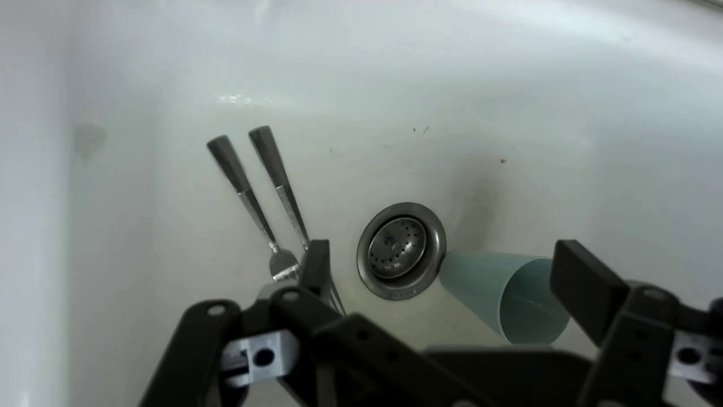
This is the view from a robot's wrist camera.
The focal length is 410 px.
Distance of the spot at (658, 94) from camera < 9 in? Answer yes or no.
no

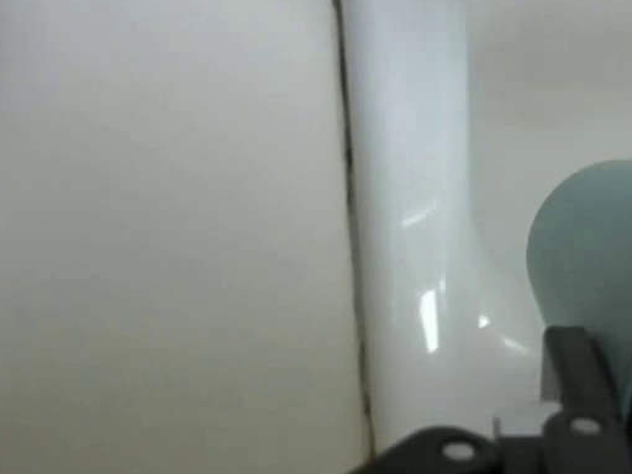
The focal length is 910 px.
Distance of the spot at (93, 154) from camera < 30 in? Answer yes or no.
yes

